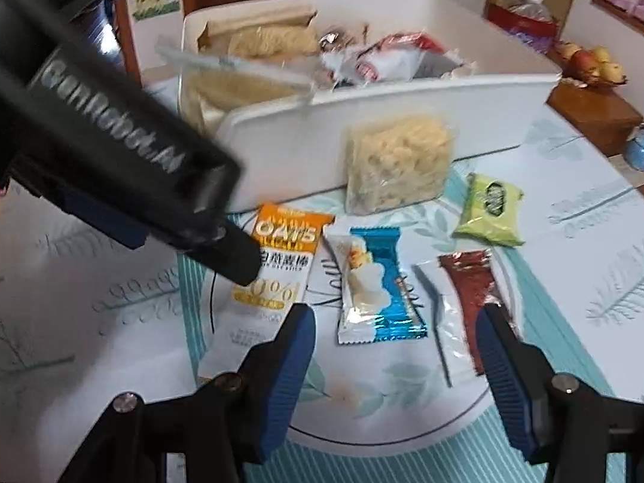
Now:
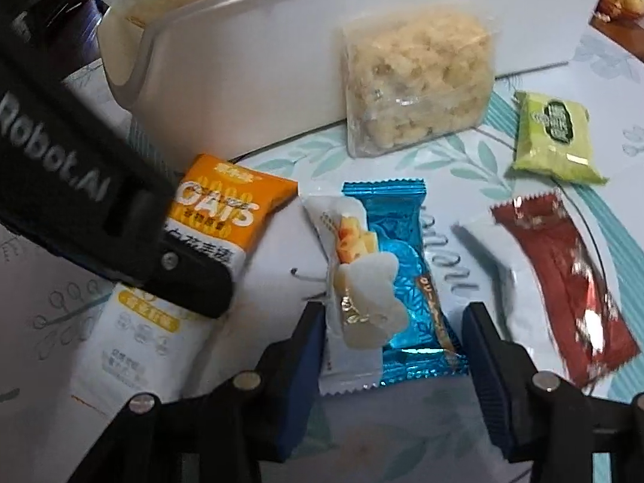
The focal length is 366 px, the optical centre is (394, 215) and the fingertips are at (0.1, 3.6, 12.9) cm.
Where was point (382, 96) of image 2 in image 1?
[373, 177]
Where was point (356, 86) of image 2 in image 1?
[356, 170]
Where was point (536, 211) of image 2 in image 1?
[468, 261]
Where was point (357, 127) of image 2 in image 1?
[353, 195]
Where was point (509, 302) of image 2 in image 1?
[440, 316]
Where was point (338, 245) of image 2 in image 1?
[349, 259]
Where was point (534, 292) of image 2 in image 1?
[457, 312]
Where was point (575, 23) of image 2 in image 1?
[523, 118]
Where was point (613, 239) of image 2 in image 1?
[524, 283]
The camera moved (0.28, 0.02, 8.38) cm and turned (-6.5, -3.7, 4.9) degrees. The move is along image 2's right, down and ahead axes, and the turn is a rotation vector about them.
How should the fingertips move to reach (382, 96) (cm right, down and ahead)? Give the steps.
In image 1: (373, 177)
Lens distortion: too large to triangulate
Depth by eye ≈ 15.1 cm
Right of the camera ≈ -0.5 cm
Down from the camera ≈ -5.1 cm
Offset = (right, down, depth) - fingertips = (-0.5, -5.1, 15.1) - (0.1, 3.6, 12.9) = (-0.6, -8.7, 2.2) cm
Between the fingers? no
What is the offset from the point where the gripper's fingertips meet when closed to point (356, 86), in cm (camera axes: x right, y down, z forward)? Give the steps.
In image 1: (356, 170)
Lens distortion: too large to triangulate
Depth by eye ≈ 15.0 cm
Right of the camera ≈ -1.6 cm
Down from the camera ≈ -5.5 cm
Offset = (right, down, depth) - fingertips = (-1.6, -5.5, 15.0) - (0.1, 3.6, 12.9) = (-1.7, -9.1, 2.1) cm
Between the fingers? no
